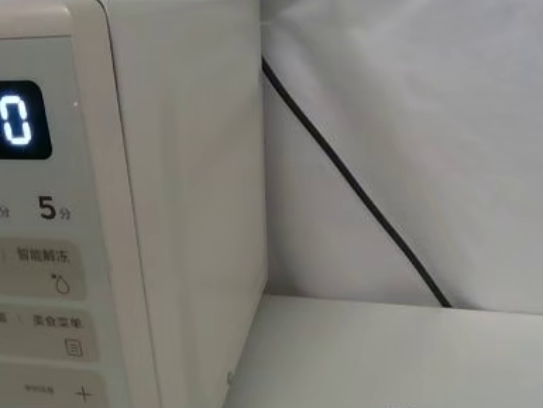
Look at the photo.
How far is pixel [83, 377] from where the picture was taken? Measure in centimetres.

The depth is 20.0 centimetres.

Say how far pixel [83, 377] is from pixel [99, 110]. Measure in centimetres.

Around 9.9 centimetres, point to point.

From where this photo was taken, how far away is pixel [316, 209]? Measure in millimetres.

477 millimetres from the camera.

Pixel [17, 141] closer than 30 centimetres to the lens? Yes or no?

yes

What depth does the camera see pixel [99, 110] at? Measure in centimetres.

17.0 centimetres or so.

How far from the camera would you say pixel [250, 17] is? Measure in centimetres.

38.5 centimetres or so.

